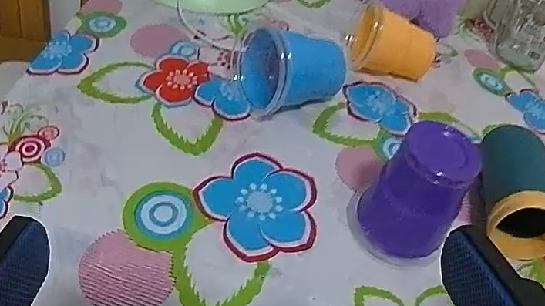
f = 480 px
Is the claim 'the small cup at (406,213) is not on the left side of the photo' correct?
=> yes
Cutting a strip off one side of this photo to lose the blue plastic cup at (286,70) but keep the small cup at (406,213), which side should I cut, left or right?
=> left
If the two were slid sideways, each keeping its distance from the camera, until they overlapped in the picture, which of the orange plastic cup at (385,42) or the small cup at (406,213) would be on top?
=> the small cup
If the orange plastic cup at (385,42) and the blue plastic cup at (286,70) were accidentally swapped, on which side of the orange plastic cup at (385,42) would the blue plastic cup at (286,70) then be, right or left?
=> right
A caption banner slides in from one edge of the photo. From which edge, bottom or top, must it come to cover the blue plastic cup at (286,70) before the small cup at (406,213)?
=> top
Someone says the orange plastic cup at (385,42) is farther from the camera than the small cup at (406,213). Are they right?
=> yes
